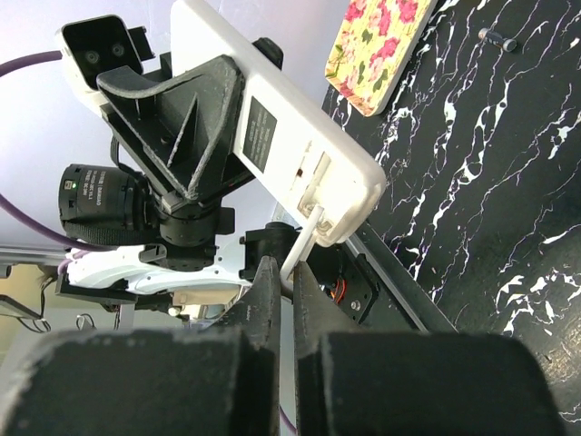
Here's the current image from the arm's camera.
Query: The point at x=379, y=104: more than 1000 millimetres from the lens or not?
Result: nope
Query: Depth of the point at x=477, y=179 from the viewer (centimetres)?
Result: I'd say 34.5 centimetres.
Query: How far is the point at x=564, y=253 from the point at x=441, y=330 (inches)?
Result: Approximately 5.6 inches.
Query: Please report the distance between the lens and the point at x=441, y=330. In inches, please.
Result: About 14.4 inches from the camera.
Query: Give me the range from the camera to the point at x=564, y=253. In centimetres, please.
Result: Around 26.6 centimetres.
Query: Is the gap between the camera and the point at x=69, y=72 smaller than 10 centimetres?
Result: nope
